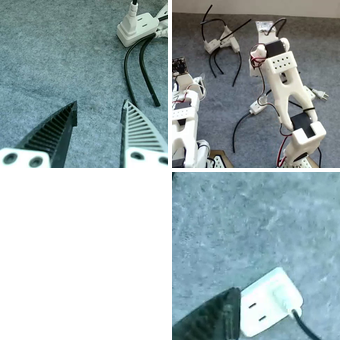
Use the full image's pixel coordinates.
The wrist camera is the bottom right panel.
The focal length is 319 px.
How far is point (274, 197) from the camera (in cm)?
22.3
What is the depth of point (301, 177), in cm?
21.9
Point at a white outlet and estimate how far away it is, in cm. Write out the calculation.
Position in the image: (266, 308)
Edge pixels: (256, 280), (275, 323)
Size in pixels = √((275 - 256)² + (323 - 280)²) = 47 px
Actual size ≈ 3.3 cm
Depth = focal length · actual size / size in pixels = 319 · 3.3 / 47 = 22.4 cm
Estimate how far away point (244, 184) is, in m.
0.223
